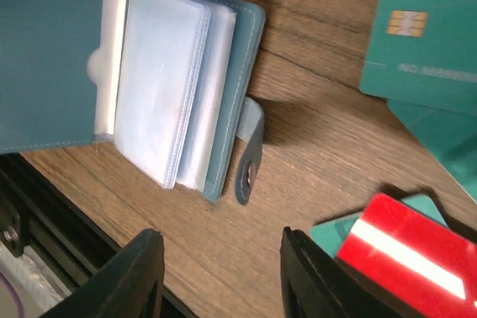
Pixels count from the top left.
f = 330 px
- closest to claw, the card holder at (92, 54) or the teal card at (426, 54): the teal card
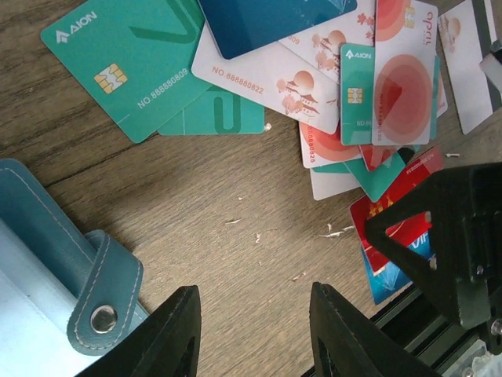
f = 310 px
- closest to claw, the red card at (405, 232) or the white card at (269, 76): the white card
